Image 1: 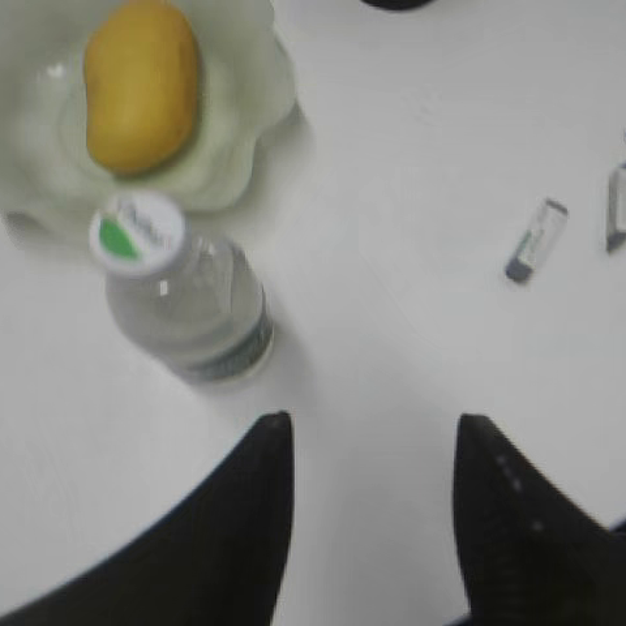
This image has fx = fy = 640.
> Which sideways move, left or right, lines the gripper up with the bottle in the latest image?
left
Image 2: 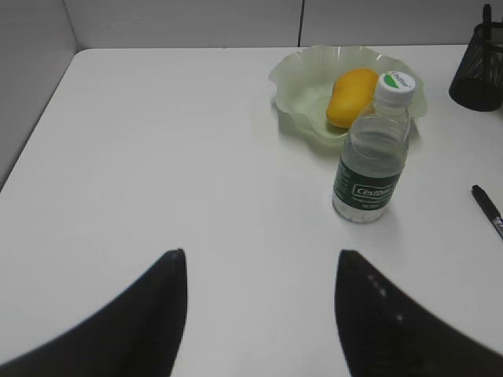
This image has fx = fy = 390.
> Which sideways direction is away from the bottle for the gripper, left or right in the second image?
left
